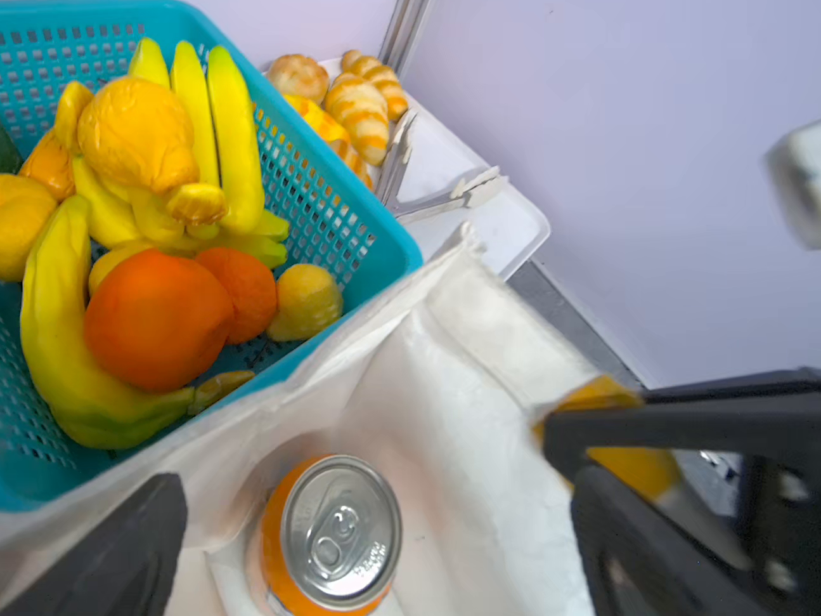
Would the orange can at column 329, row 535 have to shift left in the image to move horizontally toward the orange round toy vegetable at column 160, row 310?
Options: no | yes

yes

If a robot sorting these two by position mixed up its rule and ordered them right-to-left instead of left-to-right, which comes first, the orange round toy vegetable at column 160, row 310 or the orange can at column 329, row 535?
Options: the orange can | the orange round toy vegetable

the orange can

